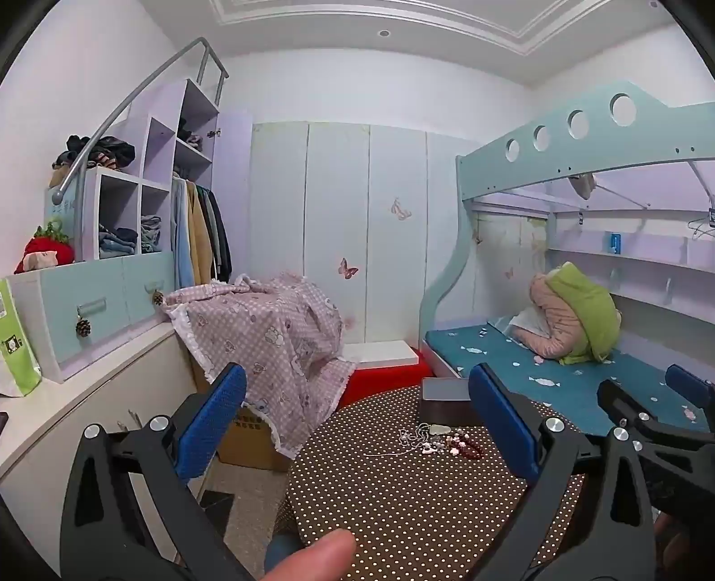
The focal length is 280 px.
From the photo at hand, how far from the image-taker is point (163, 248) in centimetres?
101.9

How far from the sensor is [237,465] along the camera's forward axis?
1099mm

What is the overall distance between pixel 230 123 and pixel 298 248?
37.91 inches

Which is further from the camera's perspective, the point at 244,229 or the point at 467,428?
the point at 244,229

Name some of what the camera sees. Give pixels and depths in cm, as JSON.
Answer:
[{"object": "cardboard box", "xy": [250, 439], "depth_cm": 106.6}]

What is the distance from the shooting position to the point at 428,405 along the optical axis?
19.50 inches

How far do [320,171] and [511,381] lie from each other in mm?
1608

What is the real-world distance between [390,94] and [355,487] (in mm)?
2097

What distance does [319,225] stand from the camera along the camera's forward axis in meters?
1.678

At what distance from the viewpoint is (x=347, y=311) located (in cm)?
179.8

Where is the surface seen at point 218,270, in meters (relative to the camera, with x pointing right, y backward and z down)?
(-0.761, -1.379, -0.108)

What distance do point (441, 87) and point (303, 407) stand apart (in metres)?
2.265

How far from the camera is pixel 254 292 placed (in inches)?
49.24

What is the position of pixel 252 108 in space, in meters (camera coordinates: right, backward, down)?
(-0.705, -1.459, -1.213)

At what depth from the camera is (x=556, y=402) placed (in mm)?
884

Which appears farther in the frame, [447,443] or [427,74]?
[427,74]

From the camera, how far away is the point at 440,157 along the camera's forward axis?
169.1 cm

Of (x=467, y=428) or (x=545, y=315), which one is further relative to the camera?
(x=545, y=315)
